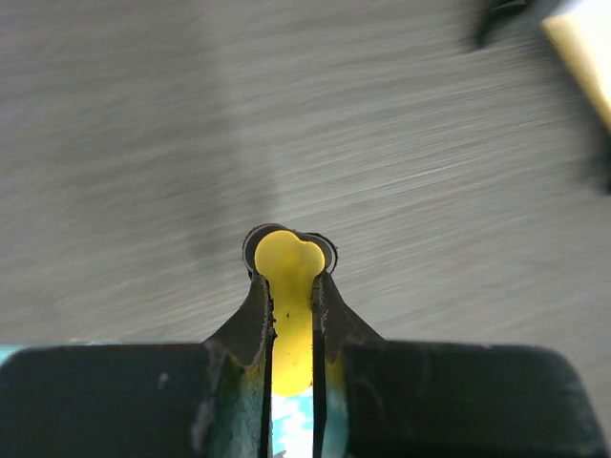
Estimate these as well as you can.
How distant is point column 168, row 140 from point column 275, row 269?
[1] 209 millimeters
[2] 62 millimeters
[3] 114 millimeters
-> [3]
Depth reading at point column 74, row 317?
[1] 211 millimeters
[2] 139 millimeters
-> [1]
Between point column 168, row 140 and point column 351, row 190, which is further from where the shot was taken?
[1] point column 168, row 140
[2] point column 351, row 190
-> [2]
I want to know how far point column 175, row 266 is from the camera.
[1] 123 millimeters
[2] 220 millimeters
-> [2]
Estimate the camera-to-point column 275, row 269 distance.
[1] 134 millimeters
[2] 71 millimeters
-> [1]
